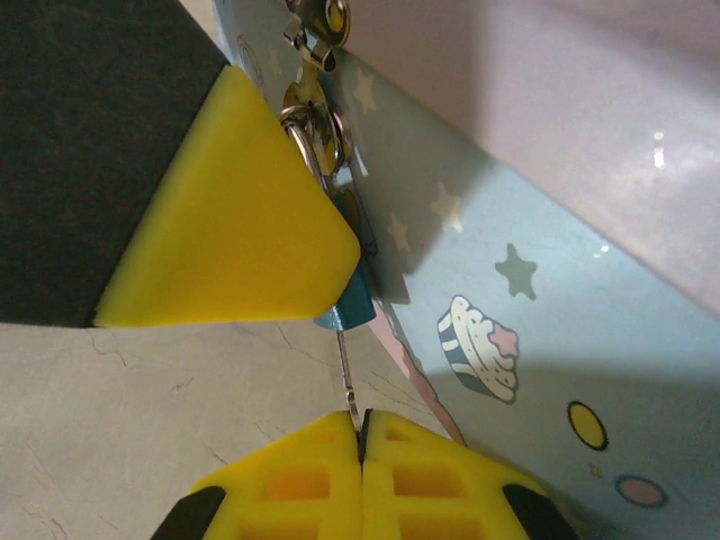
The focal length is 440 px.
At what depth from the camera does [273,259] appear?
0.07 metres

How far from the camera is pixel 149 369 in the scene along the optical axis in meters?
0.20

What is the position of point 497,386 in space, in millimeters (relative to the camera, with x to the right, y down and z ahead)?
(21, 17, 64)

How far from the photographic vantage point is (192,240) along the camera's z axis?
0.180 feet

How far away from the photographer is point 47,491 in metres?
0.19

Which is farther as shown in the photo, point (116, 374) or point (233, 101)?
point (116, 374)

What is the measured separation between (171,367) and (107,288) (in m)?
0.16

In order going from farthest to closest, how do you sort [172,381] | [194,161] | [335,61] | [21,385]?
[21,385]
[172,381]
[335,61]
[194,161]

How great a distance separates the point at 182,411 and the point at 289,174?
155mm

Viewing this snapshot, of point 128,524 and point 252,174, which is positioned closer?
point 252,174

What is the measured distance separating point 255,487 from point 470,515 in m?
0.03

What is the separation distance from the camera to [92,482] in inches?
7.21

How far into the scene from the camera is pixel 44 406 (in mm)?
214

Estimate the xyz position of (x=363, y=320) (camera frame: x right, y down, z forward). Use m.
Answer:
(0.002, 0.009, 0.084)

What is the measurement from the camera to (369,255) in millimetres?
85

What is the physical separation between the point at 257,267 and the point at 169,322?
14mm

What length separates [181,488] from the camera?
167 millimetres
